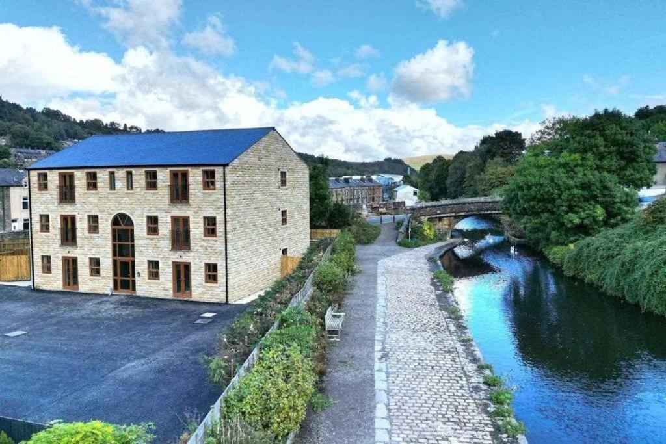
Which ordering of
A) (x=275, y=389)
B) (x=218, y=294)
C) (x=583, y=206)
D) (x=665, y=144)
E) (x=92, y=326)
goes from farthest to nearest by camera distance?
(x=665, y=144) → (x=583, y=206) → (x=218, y=294) → (x=92, y=326) → (x=275, y=389)

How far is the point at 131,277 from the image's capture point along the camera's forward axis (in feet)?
73.5

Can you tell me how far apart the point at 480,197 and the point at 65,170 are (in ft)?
126

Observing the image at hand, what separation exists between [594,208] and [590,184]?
1.68 meters

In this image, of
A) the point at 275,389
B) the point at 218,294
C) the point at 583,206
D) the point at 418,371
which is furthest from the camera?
the point at 583,206

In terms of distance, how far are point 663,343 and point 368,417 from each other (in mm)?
13515

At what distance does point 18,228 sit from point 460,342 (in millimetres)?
41499

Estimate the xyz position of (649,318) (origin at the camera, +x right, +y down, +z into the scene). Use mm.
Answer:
(13407, 4079, 20453)

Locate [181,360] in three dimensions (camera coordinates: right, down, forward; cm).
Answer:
(-439, 400, 1395)

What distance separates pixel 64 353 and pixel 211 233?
7640 mm

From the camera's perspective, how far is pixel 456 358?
44.6 feet

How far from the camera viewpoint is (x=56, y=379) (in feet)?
41.9

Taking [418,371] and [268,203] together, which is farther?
[268,203]

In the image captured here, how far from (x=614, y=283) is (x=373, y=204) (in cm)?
4502

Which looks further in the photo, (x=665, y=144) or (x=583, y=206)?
(x=665, y=144)

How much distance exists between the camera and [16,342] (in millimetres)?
15852

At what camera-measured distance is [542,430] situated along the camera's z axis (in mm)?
11328

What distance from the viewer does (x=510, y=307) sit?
22.8m

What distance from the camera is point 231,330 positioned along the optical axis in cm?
1259

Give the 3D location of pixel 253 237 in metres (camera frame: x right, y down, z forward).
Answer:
(-3.69, 0.72, 22.38)

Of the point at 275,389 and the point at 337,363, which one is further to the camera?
the point at 337,363

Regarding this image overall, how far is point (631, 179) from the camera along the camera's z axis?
34.0m

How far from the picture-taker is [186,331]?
663 inches
